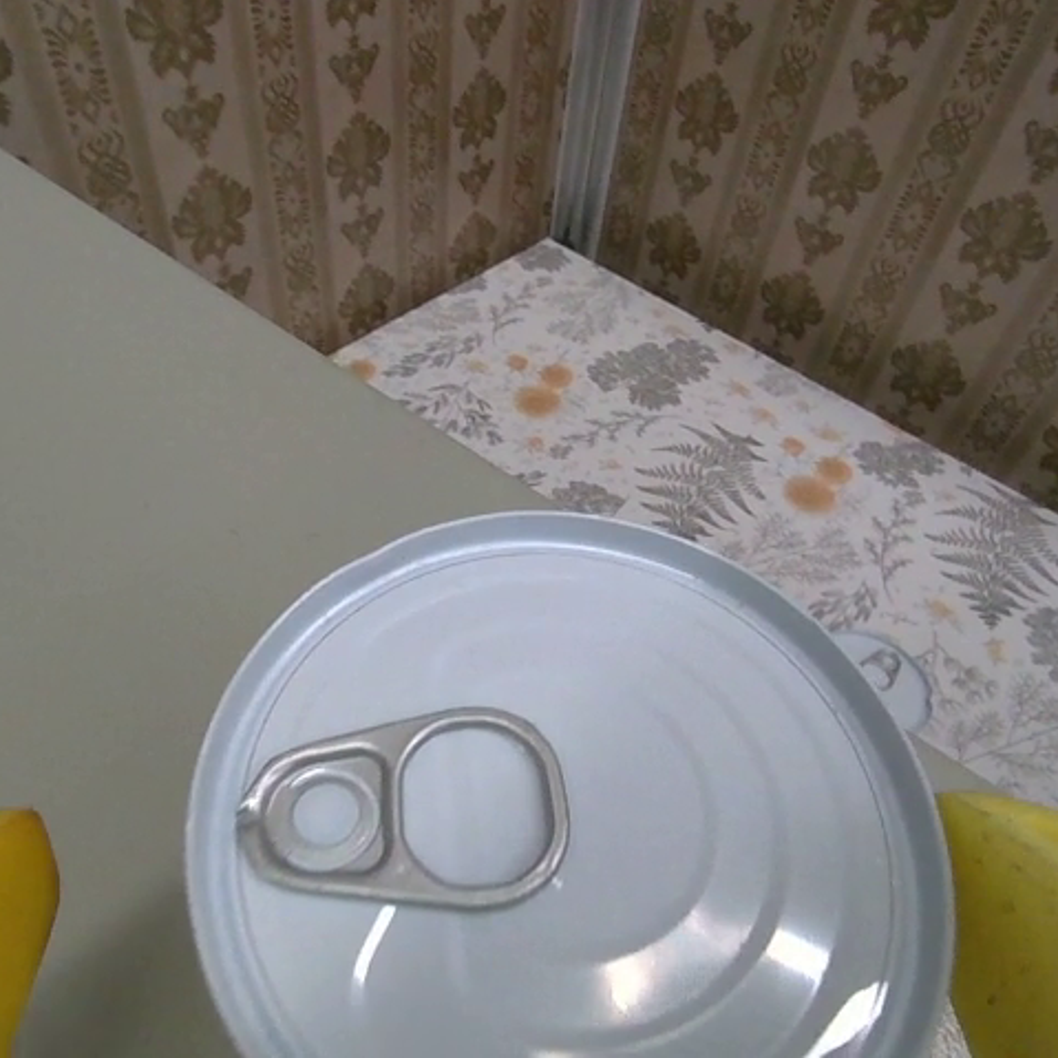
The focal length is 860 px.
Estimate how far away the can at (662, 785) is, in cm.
8.8
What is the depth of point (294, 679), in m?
0.098
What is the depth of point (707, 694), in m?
0.098
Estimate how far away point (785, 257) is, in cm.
81.1
